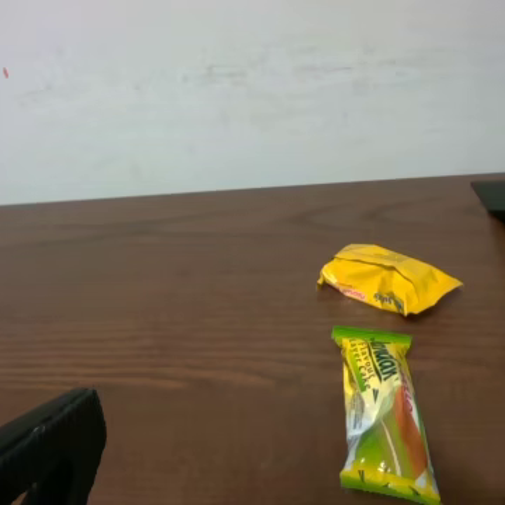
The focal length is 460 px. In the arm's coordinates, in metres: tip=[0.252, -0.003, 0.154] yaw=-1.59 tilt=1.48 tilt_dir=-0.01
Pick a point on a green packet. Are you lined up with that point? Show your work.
Green packet: pixel (387, 469)
Where the gripper would land if it went straight down: below the image
Gap right in the image: about 0.031 m
Gap up in the image: about 0.081 m
Image right, in the arm's axes = (cos(yaw), sin(yaw)) = (cos(-1.59), sin(-1.59)) = (-0.019, -1.000)
Image up, in the arm's axes = (-sin(yaw), cos(yaw)) = (1.000, -0.019)
Move = gap right * image right + gap up * image up = 0.031 * (-0.019, -1.000) + 0.081 * (1.000, -0.019) = (0.080, -0.033) m
New position = tip + move = (0.252, -0.003) + (0.080, -0.033) = (0.332, -0.036) m
Distance to move = sqrt(0.080^2 + (-0.033)^2) = 0.087 m
Lined up (within 0.02 m)? 0.087 >= 0.02, so no
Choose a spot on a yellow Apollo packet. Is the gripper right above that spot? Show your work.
Yellow Apollo packet: pixel (382, 278)
Where the gripper would land if it went straight down: below the image
Gap right in the image: about 0.049 m
Gap up in the image: about 0.248 m
Image right, in the arm's axes = (cos(yaw), sin(yaw)) = (cos(-1.59), sin(-1.59)) = (-0.019, -1.000)
Image up, in the arm's axes = (-sin(yaw), cos(yaw)) = (1.000, -0.019)
Move = gap right * image right + gap up * image up = 0.049 * (-0.019, -1.000) + 0.248 * (1.000, -0.019) = (0.247, -0.054) m
New position = tip + move = (0.252, -0.003) + (0.247, -0.054) = (0.499, -0.057) m
Distance to move = sqrt(0.247^2 + (-0.054)^2) = 0.253 m
Lined up (within 0.02 m)? 0.253 >= 0.02, so no
